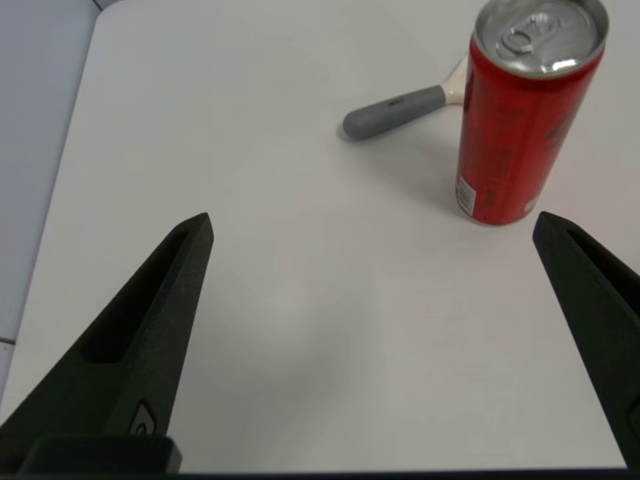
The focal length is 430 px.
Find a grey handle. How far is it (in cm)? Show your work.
Location: (380, 117)
Opposite edges: (344, 130), (444, 94)
Size in the image = √((444 − 344)² + (130 − 94)²) = 106 px
Real size ≈ 8.6 cm
Depth = focal length × real size / size in the image = 430 × 8.6 / 106 = 34.9 cm
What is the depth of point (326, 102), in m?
0.38
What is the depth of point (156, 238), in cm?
34.6
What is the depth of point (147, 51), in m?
0.46
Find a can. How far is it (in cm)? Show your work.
Location: (537, 39)
Opposite edges: (464, 104), (575, 115)
Size in the image = √((575 − 464)² + (115 − 104)²) = 112 px
Real size ≈ 5.2 cm
Depth = focal length × real size / size in the image = 430 × 5.2 / 112 = 20.0 cm
